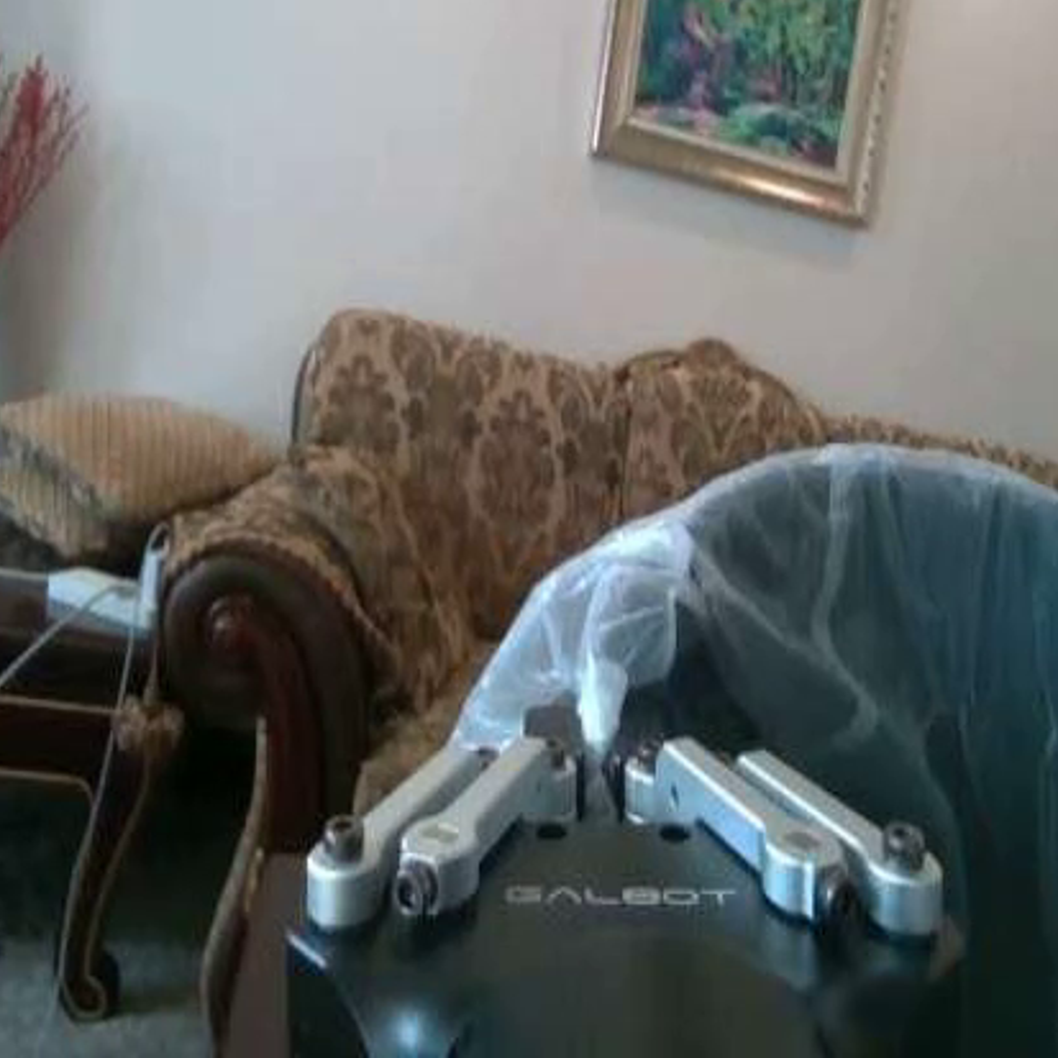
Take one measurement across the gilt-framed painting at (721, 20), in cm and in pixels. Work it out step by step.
Actual size ≈ 81.4 cm
Edge pixels: (614, 5), (895, 46)
Size in pixels = √((895 − 614)² + (46 − 5)²) = 284 px
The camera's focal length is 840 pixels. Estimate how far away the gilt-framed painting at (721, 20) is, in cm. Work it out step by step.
Distance = focal length × actual size / size in pixels = 840 × 81.4 / 284 = 240.8 cm
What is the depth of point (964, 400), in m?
2.497
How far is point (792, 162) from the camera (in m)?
2.351
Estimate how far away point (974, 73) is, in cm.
243.6
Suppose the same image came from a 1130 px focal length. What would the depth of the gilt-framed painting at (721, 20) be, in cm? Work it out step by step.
Distance = focal length × actual size / size in pixels = 1130 × 81.4 / 284 = 323.9 cm
